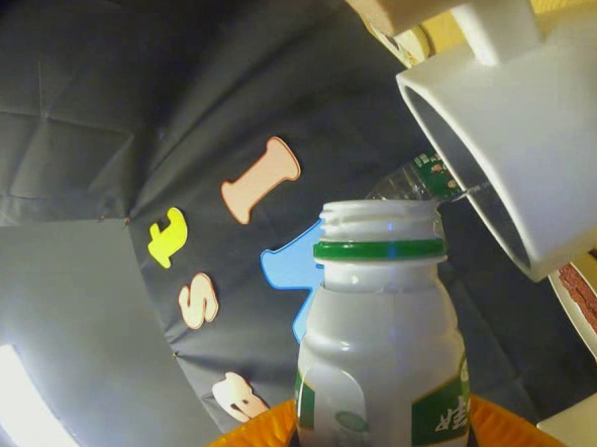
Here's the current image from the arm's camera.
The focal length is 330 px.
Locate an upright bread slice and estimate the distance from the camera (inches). I can't answer that: there isn't an upright bread slice in the photo.
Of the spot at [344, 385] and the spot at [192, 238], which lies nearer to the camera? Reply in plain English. Checking the spot at [344, 385] against the spot at [192, 238], the one with less depth is the spot at [344, 385].
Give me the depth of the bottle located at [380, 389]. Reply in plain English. The bottle located at [380, 389] appears at a camera distance of 2.8 inches.
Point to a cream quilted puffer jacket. The camera can't see the cream quilted puffer jacket from here.
